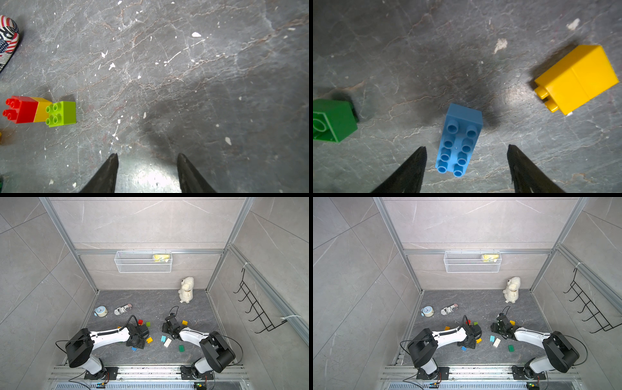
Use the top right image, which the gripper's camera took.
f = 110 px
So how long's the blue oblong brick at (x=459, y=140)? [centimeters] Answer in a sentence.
The longest visible dimension of the blue oblong brick at (x=459, y=140) is 6.5 centimeters.
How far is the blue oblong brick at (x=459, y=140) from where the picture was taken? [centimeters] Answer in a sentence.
Measured from the camera, the blue oblong brick at (x=459, y=140) is 9.5 centimeters away.
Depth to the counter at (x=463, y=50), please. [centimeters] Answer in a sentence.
The distance from the camera to the counter at (x=463, y=50) is 8.7 centimeters.
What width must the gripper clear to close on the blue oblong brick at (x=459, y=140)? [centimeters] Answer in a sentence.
The true width of the blue oblong brick at (x=459, y=140) is 3.0 centimeters.
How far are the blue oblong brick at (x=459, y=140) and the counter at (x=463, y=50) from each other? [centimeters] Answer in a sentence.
The segment joining the blue oblong brick at (x=459, y=140) and the counter at (x=463, y=50) has a length of 7.2 centimeters.
